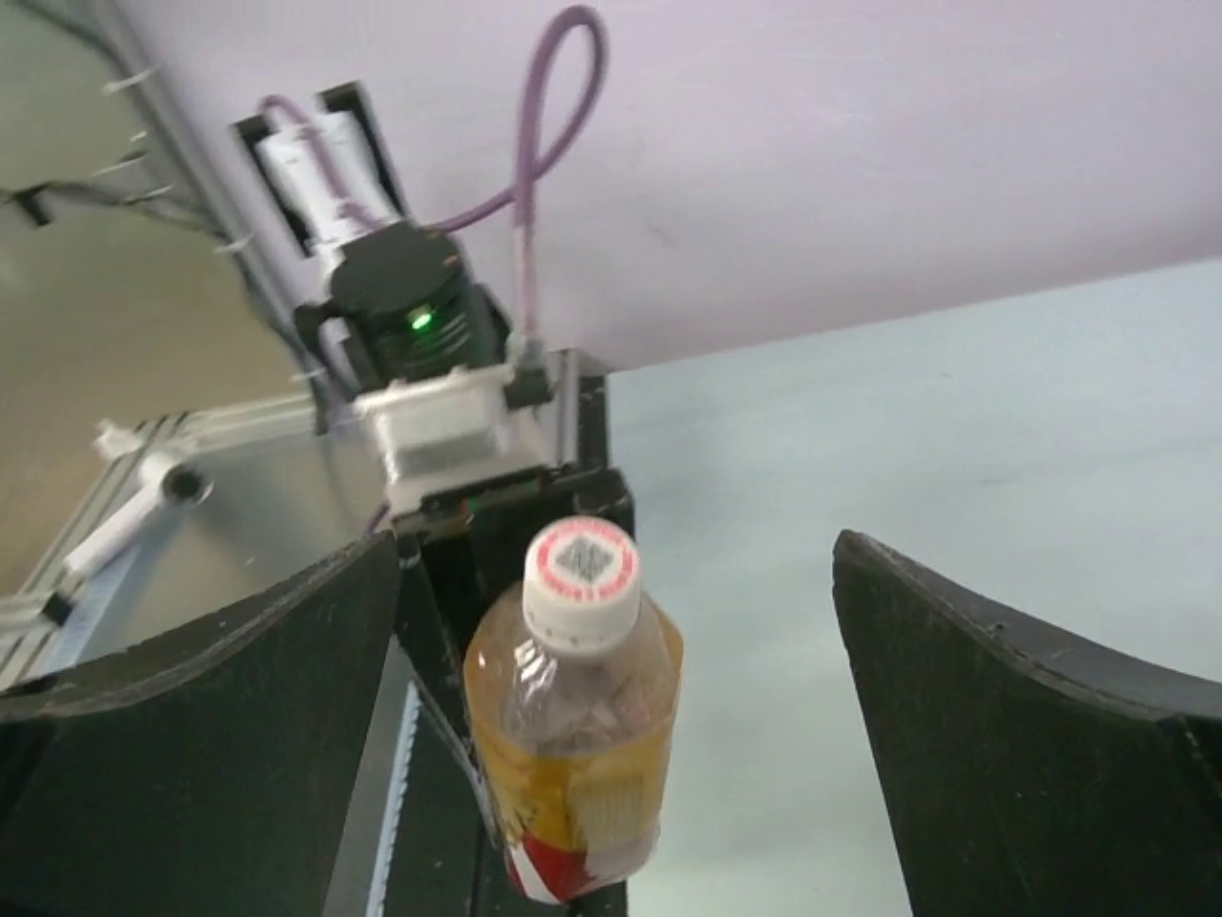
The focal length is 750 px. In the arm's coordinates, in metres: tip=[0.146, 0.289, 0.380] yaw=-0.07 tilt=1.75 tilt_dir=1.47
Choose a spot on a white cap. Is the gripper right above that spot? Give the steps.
White cap: at (583, 562)
Spot straight below the gripper: below the picture
Offset right in the picture ≈ -0.014 m
Offset up in the picture ≈ 0.027 m
Picture right, in the arm's axes = (cos(yaw), sin(yaw)) = (cos(-0.07), sin(-0.07)) = (0.998, -0.070)
Picture up, in the arm's axes = (-sin(yaw), cos(yaw)) = (0.070, 0.998)
Move = offset right × picture right + offset up × picture up = -0.014 × (0.998, -0.070) + 0.027 × (0.070, 0.998) = (-0.012, 0.028) m
Goal = tip + move = (0.146, 0.289) + (-0.012, 0.028) = (0.134, 0.317) m
Distance to move = √((-0.012)² + 0.028²) = 0.030 m
Lined up (within 0.02 m)? 0.030 ≥ 0.02, so no
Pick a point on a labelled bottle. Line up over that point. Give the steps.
Labelled bottle: at (575, 658)
Spot straight below the gripper: below the picture
Offset right in the picture ≈ -0.021 m
Offset up in the picture ≈ 0.015 m
Picture right, in the arm's axes = (cos(yaw), sin(yaw)) = (cos(-0.07), sin(-0.07)) = (0.998, -0.070)
Picture up, in the arm's axes = (-sin(yaw), cos(yaw)) = (0.070, 0.998)
Move = offset right × picture right + offset up × picture up = -0.021 × (0.998, -0.070) + 0.015 × (0.070, 0.998) = (-0.020, 0.016) m
Goal = tip + move = (0.146, 0.289) + (-0.020, 0.016) = (0.126, 0.305) m
Distance to move = √((-0.020)² + 0.016²) = 0.026 m
Lined up already (within 0.02 m)? 0.026 ≥ 0.02, so no
